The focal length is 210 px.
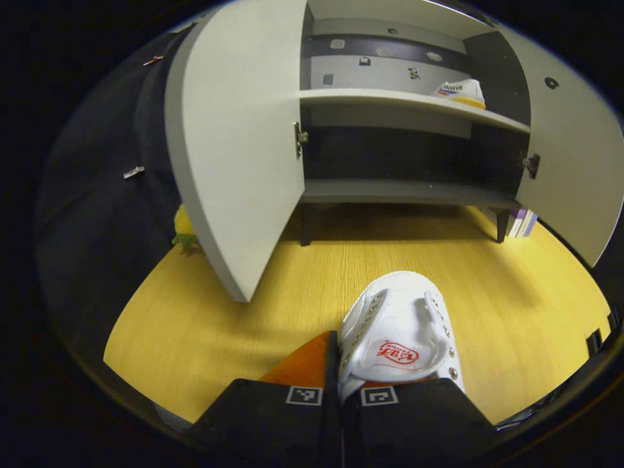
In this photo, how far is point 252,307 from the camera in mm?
299

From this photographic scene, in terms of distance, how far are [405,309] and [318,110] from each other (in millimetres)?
532

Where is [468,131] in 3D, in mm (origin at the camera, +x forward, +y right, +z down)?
(406, 442, -349)

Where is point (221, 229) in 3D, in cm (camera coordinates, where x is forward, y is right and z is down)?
(12.0, -5.6, -0.3)

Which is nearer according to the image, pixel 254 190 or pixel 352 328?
pixel 352 328

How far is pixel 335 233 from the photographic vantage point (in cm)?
45.3

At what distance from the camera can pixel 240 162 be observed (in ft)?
0.448

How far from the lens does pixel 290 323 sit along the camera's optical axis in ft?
0.885

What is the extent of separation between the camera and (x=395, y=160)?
510 mm

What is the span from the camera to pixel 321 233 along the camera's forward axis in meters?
0.456

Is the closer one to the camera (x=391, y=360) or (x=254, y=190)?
(x=391, y=360)

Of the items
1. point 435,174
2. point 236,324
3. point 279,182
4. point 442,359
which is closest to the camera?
point 442,359

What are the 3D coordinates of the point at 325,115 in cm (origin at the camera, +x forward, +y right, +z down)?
(45.5, 2.3, -34.7)

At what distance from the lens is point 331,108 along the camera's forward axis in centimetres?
43.9

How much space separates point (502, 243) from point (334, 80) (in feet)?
2.123

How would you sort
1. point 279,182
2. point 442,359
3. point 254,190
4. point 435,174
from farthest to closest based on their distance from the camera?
point 435,174 > point 279,182 > point 254,190 > point 442,359

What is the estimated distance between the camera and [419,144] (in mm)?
469

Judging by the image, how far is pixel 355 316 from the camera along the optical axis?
0.146m

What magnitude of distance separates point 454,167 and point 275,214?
0.553 meters

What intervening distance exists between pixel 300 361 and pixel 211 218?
0.106 meters

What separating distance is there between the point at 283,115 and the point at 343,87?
384 millimetres

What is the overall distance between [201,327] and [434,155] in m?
0.705

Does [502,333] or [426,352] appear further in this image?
[502,333]
